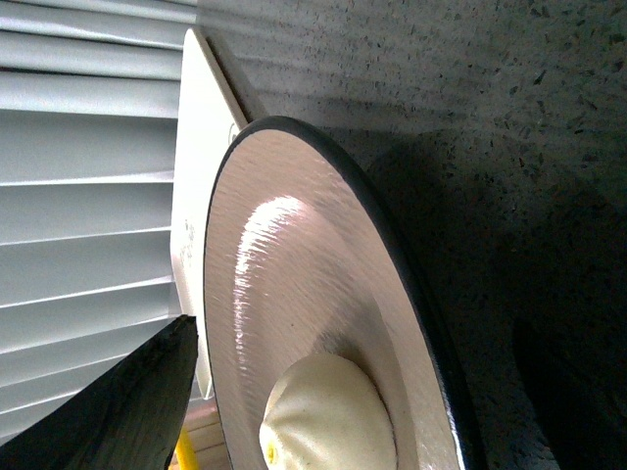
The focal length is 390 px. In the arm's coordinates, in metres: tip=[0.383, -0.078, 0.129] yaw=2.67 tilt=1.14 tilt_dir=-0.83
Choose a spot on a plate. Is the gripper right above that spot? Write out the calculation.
Plate: pixel (308, 273)
Where the gripper would land: (391, 317)
Offset right in the image ≈ -0.085 m
Offset up in the image ≈ -0.013 m (as if seen from straight overhead; perspective puts the point's pixel above the landing spot)
Image right, in the arm's axes = (cos(yaw), sin(yaw)) = (cos(2.67), sin(2.67)) = (-0.891, 0.454)
Image up, in the arm's axes = (-sin(yaw), cos(yaw)) = (-0.454, -0.891)
Move = offset right × image right + offset up × image up = -0.085 × (-0.891, 0.454) + (-0.013) × (-0.454, -0.891) = (0.082, -0.027) m
Target = tip + move = (0.383, -0.078) + (0.082, -0.027) = (0.465, -0.105) m
Distance to move = √(0.082² + (-0.027)²) = 0.086 m
Lined up (within 0.02 m)? 0.086 ≥ 0.02, so no
